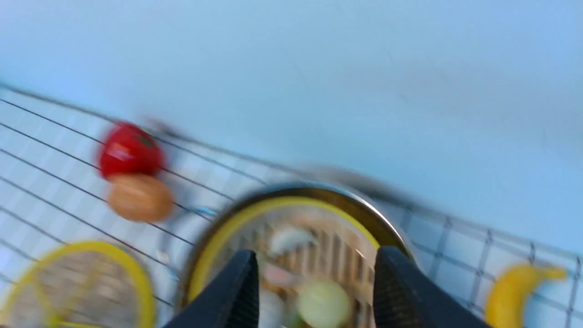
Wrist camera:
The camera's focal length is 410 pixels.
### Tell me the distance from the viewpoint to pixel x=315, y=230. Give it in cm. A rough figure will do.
About 46 cm.

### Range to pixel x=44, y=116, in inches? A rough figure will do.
About 28 in.

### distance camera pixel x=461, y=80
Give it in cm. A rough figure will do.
About 32 cm.

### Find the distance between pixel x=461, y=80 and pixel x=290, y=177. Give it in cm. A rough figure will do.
About 31 cm.

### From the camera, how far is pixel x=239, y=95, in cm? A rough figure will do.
About 47 cm.

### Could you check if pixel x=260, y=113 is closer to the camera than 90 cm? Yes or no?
Yes.

